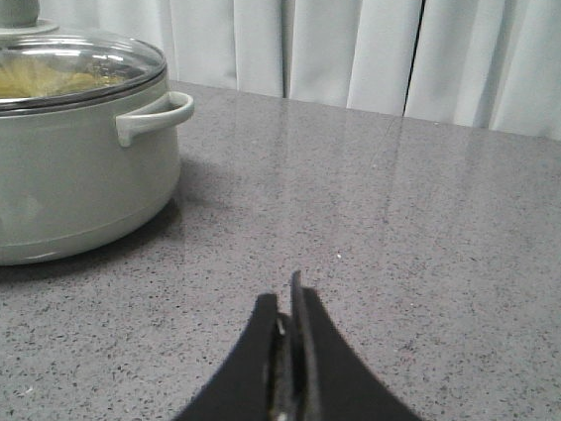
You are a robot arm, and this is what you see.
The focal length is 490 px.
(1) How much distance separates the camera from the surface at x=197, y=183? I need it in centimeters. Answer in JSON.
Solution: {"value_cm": 52.8}
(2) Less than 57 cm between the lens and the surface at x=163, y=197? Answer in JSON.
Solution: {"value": true}
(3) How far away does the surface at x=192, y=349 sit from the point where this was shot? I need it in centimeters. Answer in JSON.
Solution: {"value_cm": 32.8}
